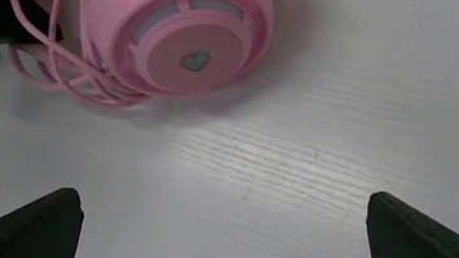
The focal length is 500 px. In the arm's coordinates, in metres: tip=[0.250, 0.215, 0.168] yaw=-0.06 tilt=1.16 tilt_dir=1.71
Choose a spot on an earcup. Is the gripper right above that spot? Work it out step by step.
Earcup: at (180, 17)
Spot straight below the gripper: (341, 232)
Gap right in the image: about -0.056 m
Gap up in the image: about 0.103 m
Image right, in the arm's axes = (cos(yaw), sin(yaw)) = (cos(-0.06), sin(-0.06)) = (0.998, -0.060)
Image up, in the arm's axes = (-sin(yaw), cos(yaw)) = (0.060, 0.998)
Move = gap right * image right + gap up * image up = -0.056 * (0.998, -0.060) + 0.103 * (0.060, 0.998) = (-0.050, 0.106) m
Goal = tip + move = (0.250, 0.215) + (-0.050, 0.106) = (0.200, 0.321) m
Length of the move = sqrt((-0.050)^2 + 0.106^2) = 0.117 m
Lined up (within 0.02 m)? 0.117 >= 0.02, so no
